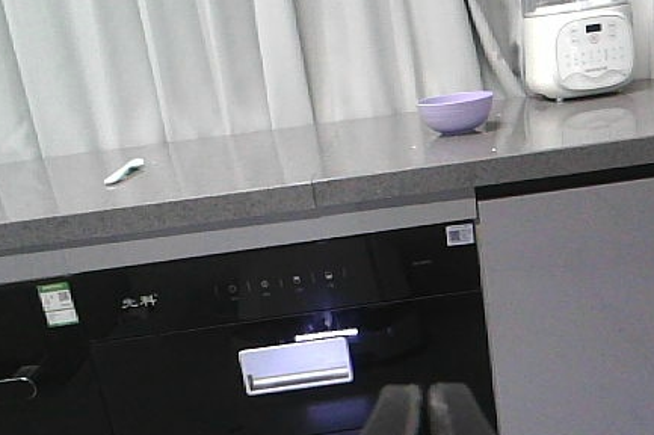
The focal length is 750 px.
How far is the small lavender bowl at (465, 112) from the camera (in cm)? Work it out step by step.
Physical size ≈ 11.5 cm
Edges: (421, 116), (490, 110)
Size in pixels = √((490 - 421)² + (116 - 110)²) = 69 px
Depth = focal length · physical size / size in pixels = 750 · 11.5 / 69 = 125.0 cm
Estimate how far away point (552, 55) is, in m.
1.449
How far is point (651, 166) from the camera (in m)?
1.078
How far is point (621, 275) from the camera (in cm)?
112.8
